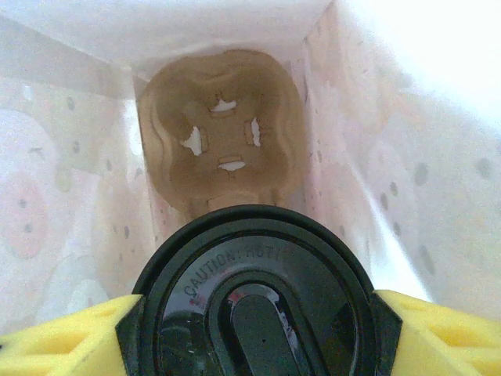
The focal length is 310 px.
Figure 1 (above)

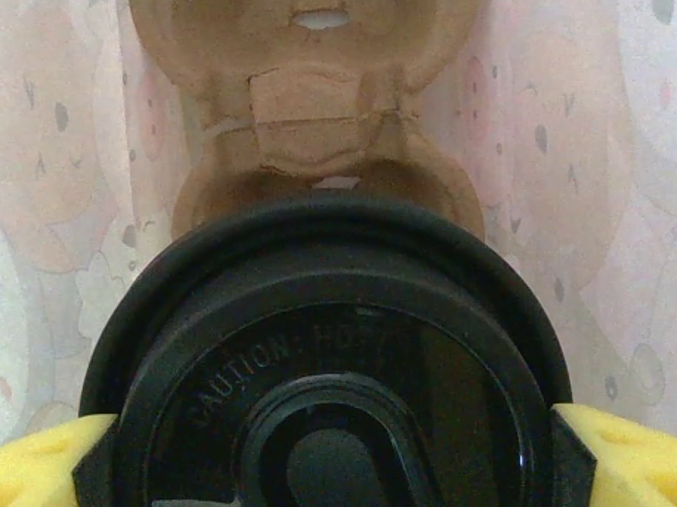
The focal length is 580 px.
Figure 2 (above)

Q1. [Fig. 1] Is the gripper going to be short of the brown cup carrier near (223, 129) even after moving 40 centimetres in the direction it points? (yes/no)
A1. No

